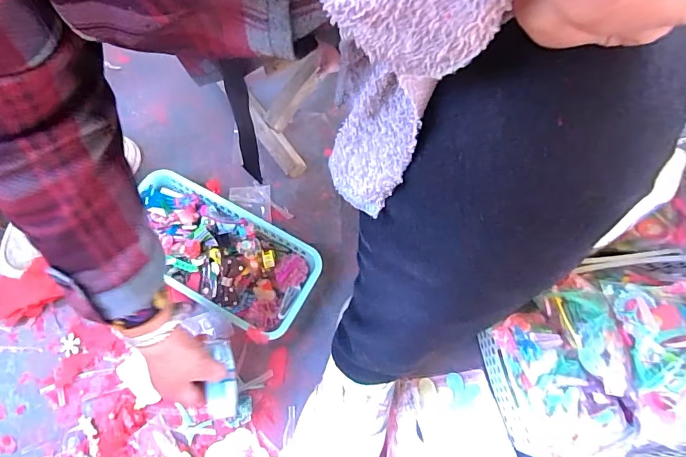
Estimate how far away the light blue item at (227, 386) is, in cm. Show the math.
Opposite edges: (221, 339), (221, 419)
Physical span ≈ 8.6 cm
Span in the image = 419 − 339 = 80 px
Focal length ≈ 450 px
Depth = focal length × physical span / span in the image = 450 × 8.6 / 80 = 48.4 cm
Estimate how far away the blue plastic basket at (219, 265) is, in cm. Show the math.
Opposite edges: (138, 188), (313, 288)
Physical span ≈ 26.3 cm
Span in the image = √((313 − 138)² + (288 − 188)²) = 202 px
Depth = focal length × physical span / span in the image = 450 × 26.3 / 202 = 58.6 cm
